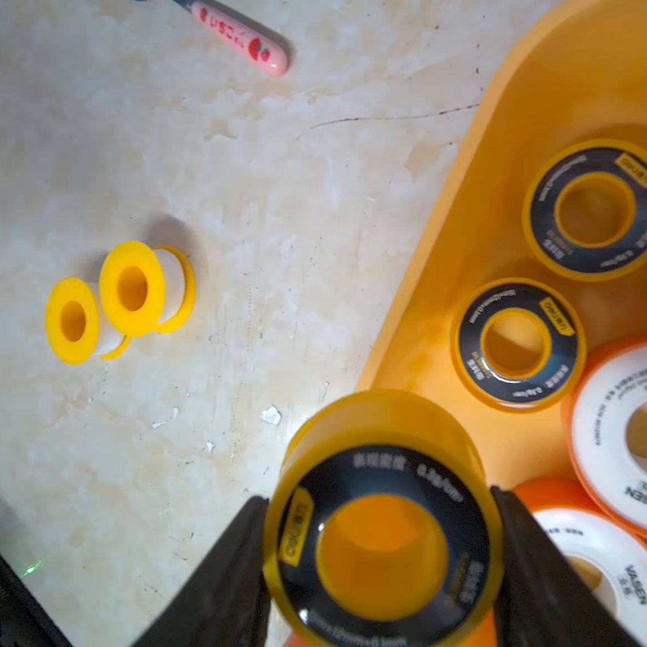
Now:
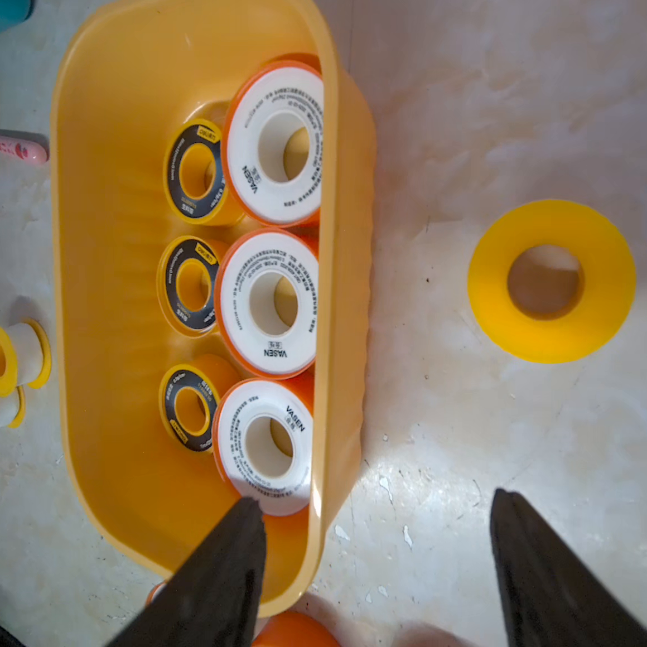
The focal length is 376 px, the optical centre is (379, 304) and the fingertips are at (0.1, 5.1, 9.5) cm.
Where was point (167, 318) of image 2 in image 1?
[451, 361]
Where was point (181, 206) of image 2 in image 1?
[544, 240]
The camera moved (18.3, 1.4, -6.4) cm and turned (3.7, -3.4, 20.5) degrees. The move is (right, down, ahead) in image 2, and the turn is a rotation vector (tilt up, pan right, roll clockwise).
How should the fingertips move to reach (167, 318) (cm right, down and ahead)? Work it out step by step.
Match in image 1: (451, 361)
Lens distortion: small
With the camera's turn undone = (451, 361) rotated by (-3.7, 3.4, -20.5) degrees = (495, 353)
Shift in x = 495 − 167 = 328 px
Pixels from centre = 495 − 379 = 116 px
Depth = (focal length × move right − pixels from centre × move ahead) / shift = (376 × 18.3 − 116 × (-6.4)) / 328 = (6880.8 − (-742.4)) / 328 = 7623.2 / 328 = 23.2 cm
Right of the camera = (x − centre x) × depth / focal length = (167 − 379) × 23.2 / 376 = -13.1 cm
Down from the camera = (y − centre y) × depth / focal length = (318 − 304) × 23.2 / 376 = 0.9 cm
Offset = (right, down, depth) − fingertips = (-13.1, 0.9, 23.2) − (0.1, 5.1, 9.5) = (-13.2, -4.2, 13.7) cm
Between the fingers? no
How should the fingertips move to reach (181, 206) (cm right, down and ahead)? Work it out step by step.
Match in image 1: (544, 240)
Lens distortion: small
With the camera's turn undone = (544, 240) rotated by (-3.7, 3.4, -20.5) degrees = (539, 205)
Shift in x = 539 − 181 = 358 px
Pixels from centre = 539 − 379 = 160 px
Depth = (focal length × move right − pixels from centre × move ahead) / shift = (376 × 18.3 − 160 × (-6.4)) / 358 = (6880.8 − (-1024)) / 358 = 7904.8 / 358 = 22.1 cm
Right of the camera ≈ -11.6 cm
Down from the camera ≈ -5.4 cm
Offset = (right, down, depth) − fingertips = (-11.6, -5.4, 22.1) − (0.1, 5.1, 9.5) = (-11.7, -10.5, 12.6) cm
Between the fingers? no
